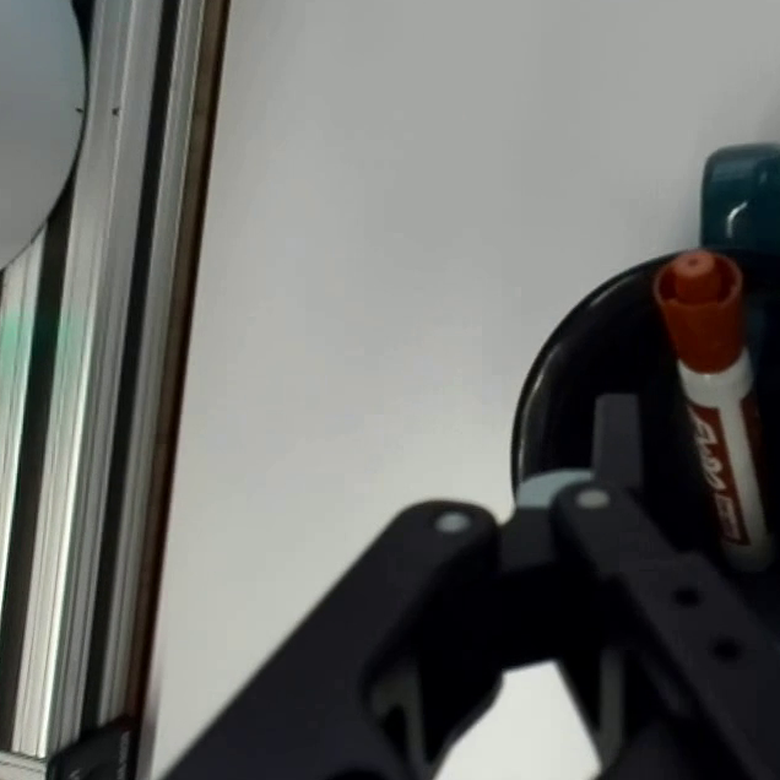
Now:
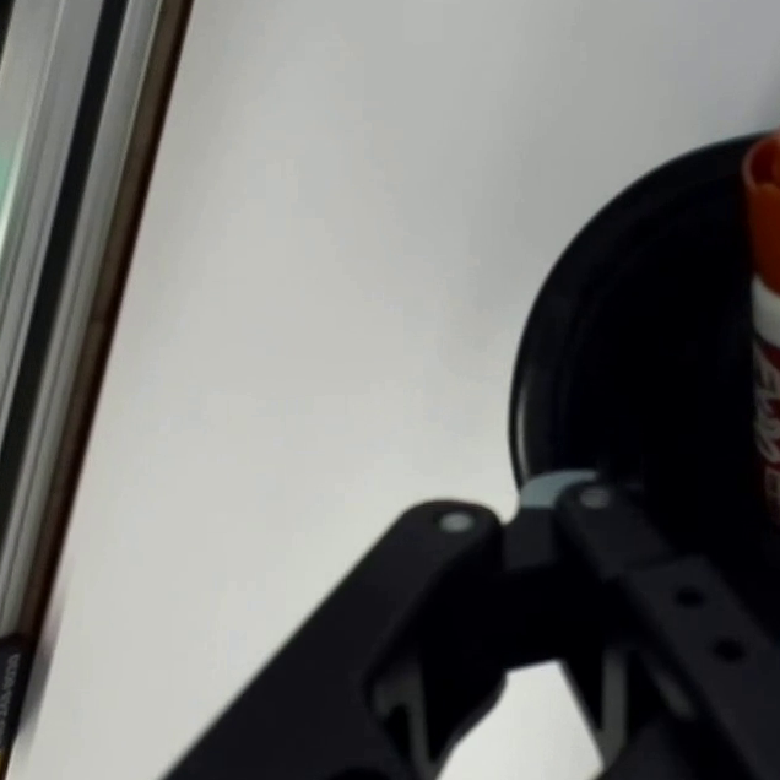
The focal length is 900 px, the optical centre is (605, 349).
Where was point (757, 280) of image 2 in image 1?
[680, 363]
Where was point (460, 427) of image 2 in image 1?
[474, 490]
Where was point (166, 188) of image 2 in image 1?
[206, 325]
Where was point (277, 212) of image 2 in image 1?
[301, 333]
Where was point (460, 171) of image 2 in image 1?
[447, 281]
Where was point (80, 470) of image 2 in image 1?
[160, 568]
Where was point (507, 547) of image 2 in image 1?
on the gripper
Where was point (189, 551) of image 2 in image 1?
[262, 624]
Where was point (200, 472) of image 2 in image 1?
[263, 557]
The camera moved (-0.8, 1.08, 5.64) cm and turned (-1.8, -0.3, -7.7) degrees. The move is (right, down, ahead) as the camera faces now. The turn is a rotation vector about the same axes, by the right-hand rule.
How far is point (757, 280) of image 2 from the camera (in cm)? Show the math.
Match in image 1: (680, 363)
Lens distortion: small
Without the rotation = (680, 363) rotated by (1.8, 0.3, 7.7) degrees = (684, 345)
Disparity in x = 684 - 757 = -73 px
Pixels from centre = 684 - 605 = 79 px
Depth = (focal length * move right - pixels from centre * move ahead) / disparity = (900 * (-0.8) - 79 * 5.64) / (-73) = (-720 - 445.56) / (-73) = -1165.56 / (-73) = 16.0 cm
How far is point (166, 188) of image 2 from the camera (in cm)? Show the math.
Match in image 1: (206, 325)
Lens distortion: small
Without the rotation = (206, 325) rotated by (1.8, 0.3, 7.7) degrees = (219, 244)
Disparity in y = 244 - 188 = 56 px
Pixels from centre = 244 - 349 = -105 px
Depth = (focal length * move down - pixels from centre * move ahead) / disparity = (900 * 1.08 - (-105) * 5.64) / 56 = (972 - (-592.2)) / 56 = 1564.2 / 56 = 27.9 cm
